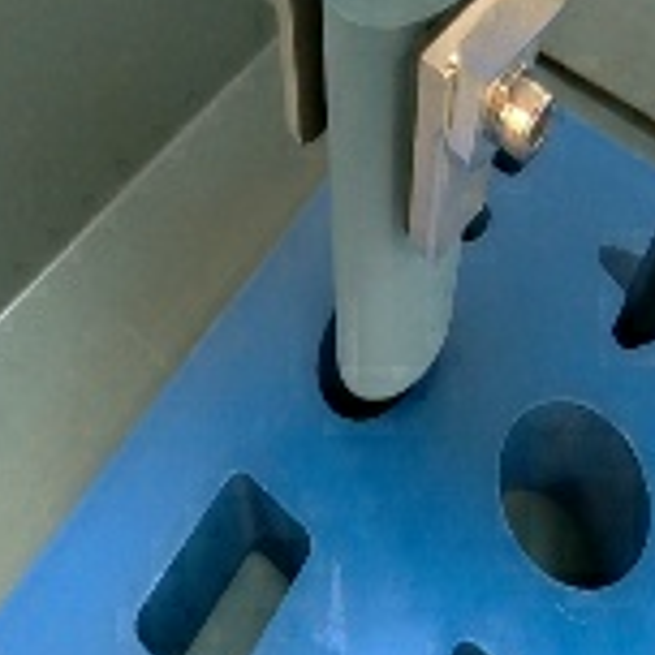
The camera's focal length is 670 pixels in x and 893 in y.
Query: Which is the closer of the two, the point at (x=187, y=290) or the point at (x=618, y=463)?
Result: point at (x=618, y=463)
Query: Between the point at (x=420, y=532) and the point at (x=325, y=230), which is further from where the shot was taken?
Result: point at (x=325, y=230)
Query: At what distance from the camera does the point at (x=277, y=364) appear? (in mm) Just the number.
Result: 209
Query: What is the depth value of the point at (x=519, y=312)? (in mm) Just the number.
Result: 216
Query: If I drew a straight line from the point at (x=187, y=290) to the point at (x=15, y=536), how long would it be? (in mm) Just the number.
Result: 94
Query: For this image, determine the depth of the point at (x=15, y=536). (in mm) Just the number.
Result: 237
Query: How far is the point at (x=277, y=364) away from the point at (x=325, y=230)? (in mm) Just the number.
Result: 43
